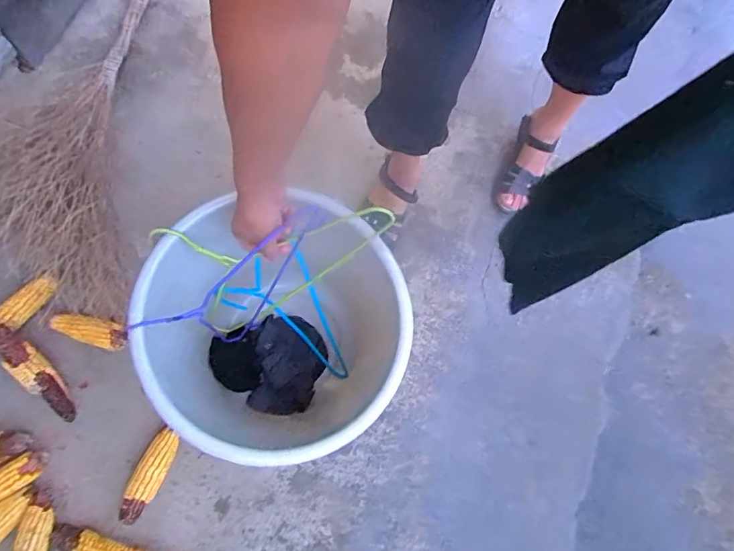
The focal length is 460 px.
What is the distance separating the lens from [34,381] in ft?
2.465

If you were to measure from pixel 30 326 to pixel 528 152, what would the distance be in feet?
3.354

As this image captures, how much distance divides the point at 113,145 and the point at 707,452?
1347 mm

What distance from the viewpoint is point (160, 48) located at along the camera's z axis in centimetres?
98.0

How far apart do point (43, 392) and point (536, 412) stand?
0.883 m

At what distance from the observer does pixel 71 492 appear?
0.742 meters

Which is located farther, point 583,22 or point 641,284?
point 641,284

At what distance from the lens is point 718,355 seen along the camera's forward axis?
1.054 metres

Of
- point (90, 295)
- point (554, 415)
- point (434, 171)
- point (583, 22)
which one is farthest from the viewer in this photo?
point (434, 171)

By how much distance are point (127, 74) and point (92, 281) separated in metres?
0.452

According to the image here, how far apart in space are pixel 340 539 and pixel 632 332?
2.475ft

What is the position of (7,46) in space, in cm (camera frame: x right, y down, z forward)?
(-66.9, -42.7, 85.3)

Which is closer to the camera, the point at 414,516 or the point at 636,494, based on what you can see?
the point at 414,516

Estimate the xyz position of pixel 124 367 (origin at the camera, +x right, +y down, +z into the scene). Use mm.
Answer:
(-433, 164, 819)

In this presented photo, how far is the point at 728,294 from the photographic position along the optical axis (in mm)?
1114

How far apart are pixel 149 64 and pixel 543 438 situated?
110.5 centimetres

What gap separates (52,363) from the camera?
30.73 inches

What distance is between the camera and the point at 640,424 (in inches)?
37.31

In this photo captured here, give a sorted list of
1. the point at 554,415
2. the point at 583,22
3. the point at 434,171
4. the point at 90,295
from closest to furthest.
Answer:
the point at 583,22, the point at 90,295, the point at 554,415, the point at 434,171

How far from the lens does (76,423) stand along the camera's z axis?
2.557 ft

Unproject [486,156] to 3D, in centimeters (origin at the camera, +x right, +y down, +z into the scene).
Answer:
(27.4, -27.3, 104.8)

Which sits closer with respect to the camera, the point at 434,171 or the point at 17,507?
the point at 17,507

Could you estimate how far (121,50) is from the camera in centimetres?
95.2
